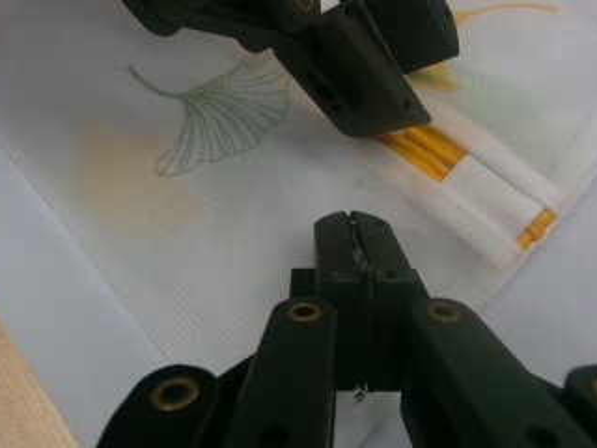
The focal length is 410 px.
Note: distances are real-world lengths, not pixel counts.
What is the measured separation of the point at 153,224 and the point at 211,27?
62 mm

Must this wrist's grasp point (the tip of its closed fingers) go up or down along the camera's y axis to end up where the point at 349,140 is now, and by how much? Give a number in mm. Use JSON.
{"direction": "up", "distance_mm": 32}

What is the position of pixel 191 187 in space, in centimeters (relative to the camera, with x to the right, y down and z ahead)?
(-3.3, -1.1, 12.8)

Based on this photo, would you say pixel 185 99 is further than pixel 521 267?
Yes

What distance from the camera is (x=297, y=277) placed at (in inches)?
3.43

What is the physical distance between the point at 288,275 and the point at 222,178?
0.037 metres

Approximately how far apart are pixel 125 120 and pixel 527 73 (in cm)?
13.2

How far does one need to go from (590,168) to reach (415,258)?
0.058m

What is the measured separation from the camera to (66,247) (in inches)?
5.08

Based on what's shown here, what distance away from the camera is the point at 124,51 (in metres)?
0.148

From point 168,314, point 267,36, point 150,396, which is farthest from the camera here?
point 168,314

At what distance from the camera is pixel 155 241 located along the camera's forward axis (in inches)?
4.89

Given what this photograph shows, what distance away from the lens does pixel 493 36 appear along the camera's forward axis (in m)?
0.131

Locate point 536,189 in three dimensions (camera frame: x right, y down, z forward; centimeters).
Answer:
(6.6, -1.0, 10.9)

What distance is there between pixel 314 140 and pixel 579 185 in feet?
0.254

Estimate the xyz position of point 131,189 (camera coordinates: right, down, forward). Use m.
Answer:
(-0.053, -0.011, 0.131)

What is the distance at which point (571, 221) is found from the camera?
0.109 m

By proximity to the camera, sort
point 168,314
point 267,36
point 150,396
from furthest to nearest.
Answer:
point 168,314 → point 267,36 → point 150,396

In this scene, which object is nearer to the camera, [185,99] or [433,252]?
[433,252]

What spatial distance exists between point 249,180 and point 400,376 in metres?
0.076

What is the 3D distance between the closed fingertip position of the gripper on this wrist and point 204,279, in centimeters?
4.2

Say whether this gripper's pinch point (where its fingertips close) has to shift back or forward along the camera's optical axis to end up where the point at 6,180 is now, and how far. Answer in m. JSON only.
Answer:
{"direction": "forward", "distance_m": 0.028}

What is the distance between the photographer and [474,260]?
0.106 meters

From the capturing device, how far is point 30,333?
0.124m

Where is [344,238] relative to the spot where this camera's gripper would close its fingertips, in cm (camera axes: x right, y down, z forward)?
(-0.4, -0.3, -2.6)

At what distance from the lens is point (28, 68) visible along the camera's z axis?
0.501 ft
